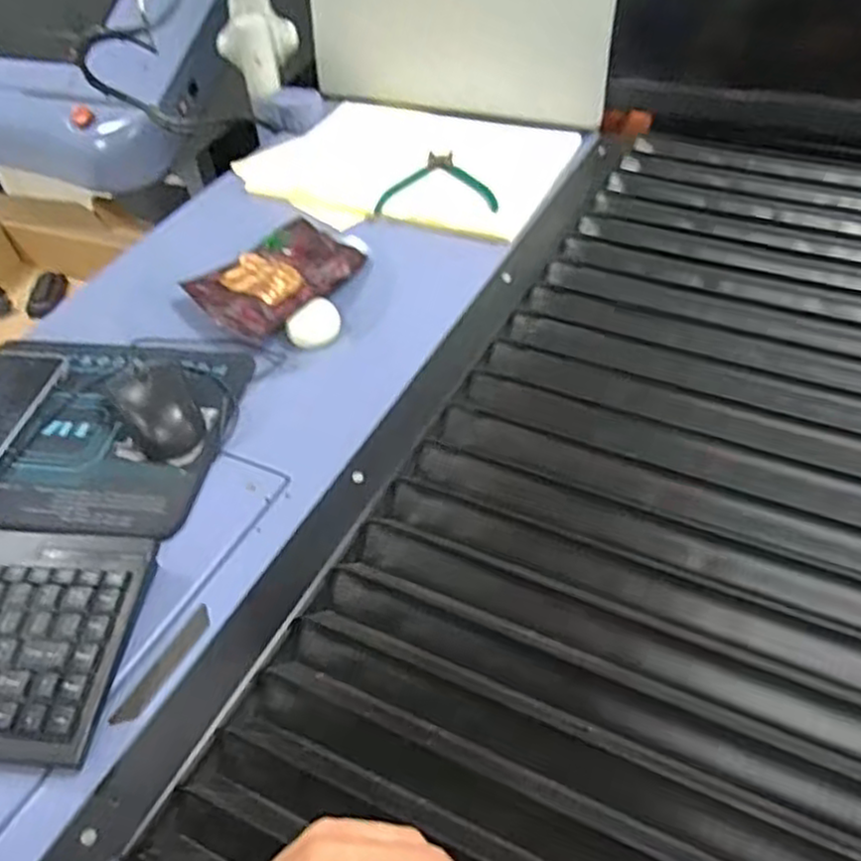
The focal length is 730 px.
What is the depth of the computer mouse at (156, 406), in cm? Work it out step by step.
Opposite edges: (136, 361), (186, 461)
Real span parallel to the image plane ≈ 8.6 cm
Span in pixels = √((186 - 136)² + (461 - 361)²) = 112 px
Distance = focal length · real span / span in pixels = 730 · 8.6 / 112 = 56.1 cm
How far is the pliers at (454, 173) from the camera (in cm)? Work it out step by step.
Opposite edges: (373, 207), (498, 202)
Real span parallel to the image plane ≈ 13.5 cm
Span in pixels = √((498 - 373)² + (207 - 202)²) = 125 px
Distance = focal length · real span / span in pixels = 730 · 13.5 / 125 = 78.8 cm
